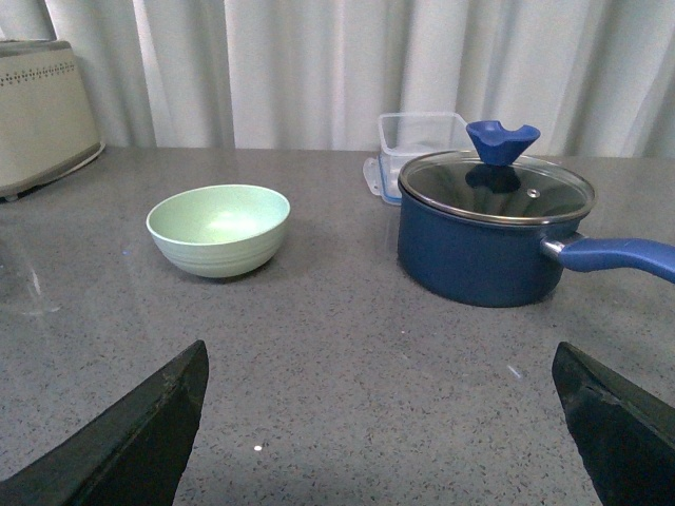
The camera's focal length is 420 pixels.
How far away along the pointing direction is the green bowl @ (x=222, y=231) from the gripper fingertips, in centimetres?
33.9 centimetres
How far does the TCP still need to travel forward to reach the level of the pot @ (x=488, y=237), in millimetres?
215 millimetres
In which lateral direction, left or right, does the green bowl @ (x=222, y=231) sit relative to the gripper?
left
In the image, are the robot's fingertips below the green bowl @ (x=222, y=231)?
yes
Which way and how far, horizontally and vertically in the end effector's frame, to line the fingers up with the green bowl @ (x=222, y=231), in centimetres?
left: 13.7 centimetres and down: 13.7 centimetres
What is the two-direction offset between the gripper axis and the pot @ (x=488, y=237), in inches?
right: 4.3 inches and down: 3.1 inches
